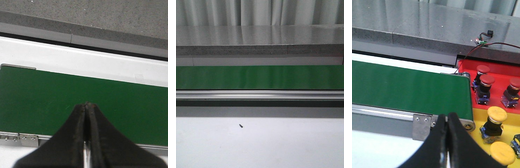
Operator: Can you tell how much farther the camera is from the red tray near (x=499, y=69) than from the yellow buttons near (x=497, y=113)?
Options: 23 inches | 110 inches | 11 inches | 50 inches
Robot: 11 inches
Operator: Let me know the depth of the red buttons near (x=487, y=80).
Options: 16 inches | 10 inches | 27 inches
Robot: 16 inches
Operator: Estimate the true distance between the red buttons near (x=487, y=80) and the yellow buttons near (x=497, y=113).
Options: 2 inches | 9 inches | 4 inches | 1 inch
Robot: 4 inches
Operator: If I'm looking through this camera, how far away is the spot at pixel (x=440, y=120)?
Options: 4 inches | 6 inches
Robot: 4 inches
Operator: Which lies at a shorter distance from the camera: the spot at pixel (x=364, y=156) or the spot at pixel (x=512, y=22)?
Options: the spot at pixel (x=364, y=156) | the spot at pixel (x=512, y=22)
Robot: the spot at pixel (x=364, y=156)
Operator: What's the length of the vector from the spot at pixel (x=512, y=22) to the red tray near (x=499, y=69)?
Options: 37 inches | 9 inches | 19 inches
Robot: 19 inches
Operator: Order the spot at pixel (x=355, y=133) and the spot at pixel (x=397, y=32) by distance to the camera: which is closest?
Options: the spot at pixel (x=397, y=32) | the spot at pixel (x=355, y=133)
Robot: the spot at pixel (x=355, y=133)
